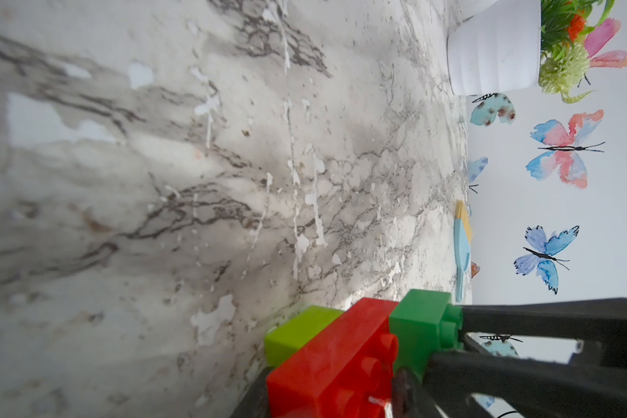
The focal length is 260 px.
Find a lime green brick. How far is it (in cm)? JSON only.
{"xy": [297, 335], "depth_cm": 8.8}
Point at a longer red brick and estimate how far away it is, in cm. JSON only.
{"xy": [333, 367], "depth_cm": 7.1}
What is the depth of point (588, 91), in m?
0.53
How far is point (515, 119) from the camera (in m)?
0.59
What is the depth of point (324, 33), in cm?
12.9
